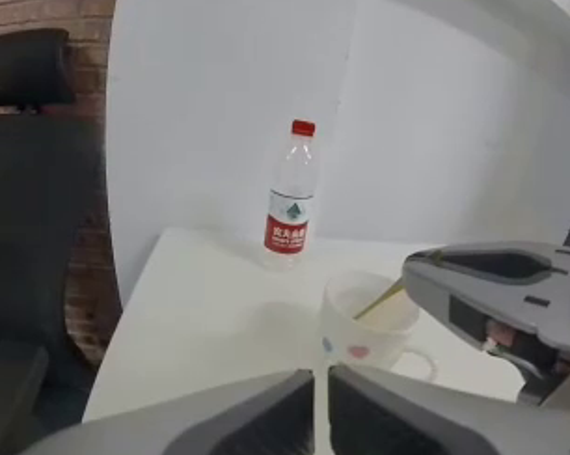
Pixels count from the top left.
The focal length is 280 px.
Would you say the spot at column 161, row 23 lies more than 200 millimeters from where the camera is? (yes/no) Yes
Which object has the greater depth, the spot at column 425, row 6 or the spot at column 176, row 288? My answer is the spot at column 425, row 6.
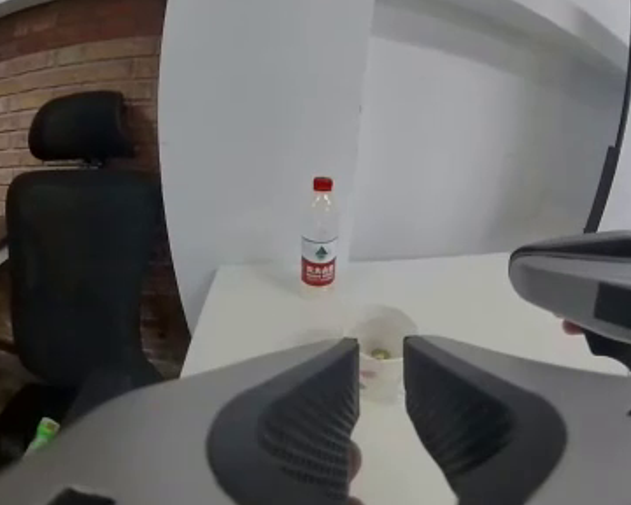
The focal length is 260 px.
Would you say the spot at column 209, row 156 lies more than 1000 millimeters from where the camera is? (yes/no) No
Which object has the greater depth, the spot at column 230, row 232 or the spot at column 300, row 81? My answer is the spot at column 230, row 232.
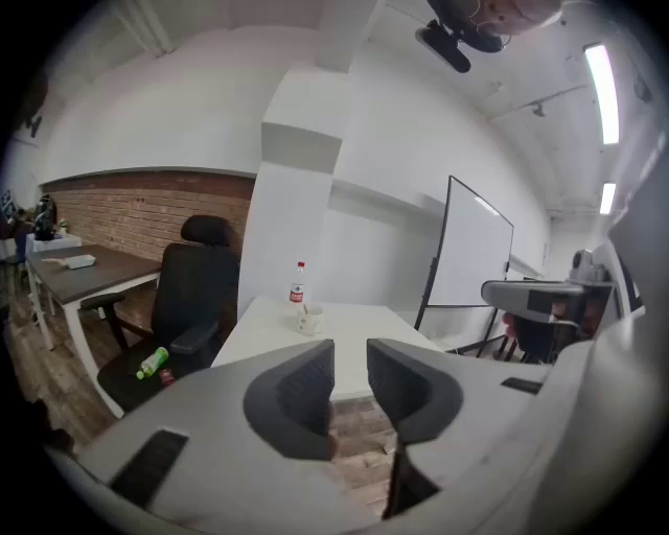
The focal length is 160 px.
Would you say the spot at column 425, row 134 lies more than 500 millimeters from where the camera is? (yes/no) Yes
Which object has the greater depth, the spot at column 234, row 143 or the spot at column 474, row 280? My answer is the spot at column 474, row 280.
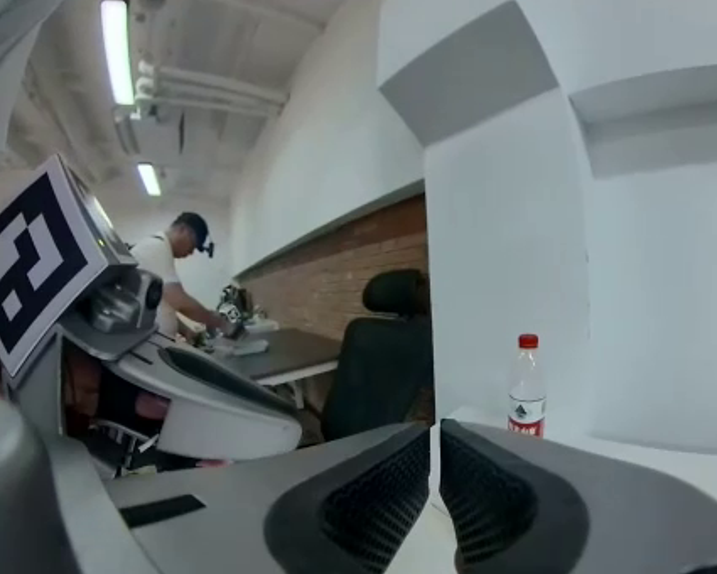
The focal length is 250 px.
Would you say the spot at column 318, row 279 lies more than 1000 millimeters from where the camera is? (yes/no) Yes
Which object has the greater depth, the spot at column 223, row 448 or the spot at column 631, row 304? My answer is the spot at column 631, row 304.
